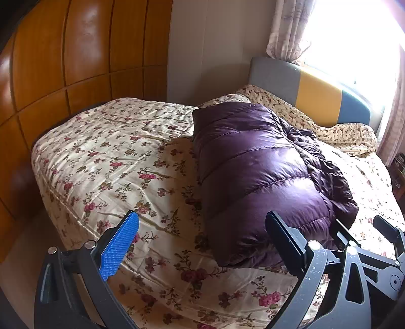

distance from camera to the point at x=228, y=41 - 107 centimetres.
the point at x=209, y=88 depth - 143 centimetres.
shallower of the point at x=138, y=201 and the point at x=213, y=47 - The point at x=138, y=201.
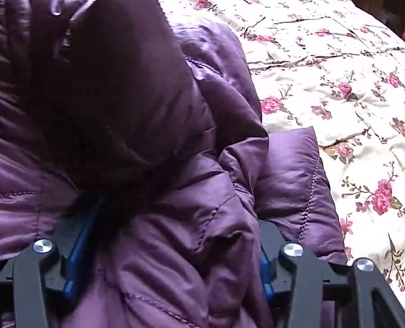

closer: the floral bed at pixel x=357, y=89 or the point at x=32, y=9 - The point at x=32, y=9.
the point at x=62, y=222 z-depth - 9 centimetres.
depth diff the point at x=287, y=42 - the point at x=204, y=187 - 17 centimetres.
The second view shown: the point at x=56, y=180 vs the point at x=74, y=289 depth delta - 4 centimetres.
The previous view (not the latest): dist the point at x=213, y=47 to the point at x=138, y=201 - 154 centimetres.
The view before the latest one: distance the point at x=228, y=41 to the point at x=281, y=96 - 75 centimetres.
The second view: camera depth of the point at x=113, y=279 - 8 centimetres.
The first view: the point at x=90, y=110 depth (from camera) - 54 centimetres.
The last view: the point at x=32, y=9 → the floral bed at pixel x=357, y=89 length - 28 centimetres.
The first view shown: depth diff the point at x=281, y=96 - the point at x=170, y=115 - 40 centimetres.
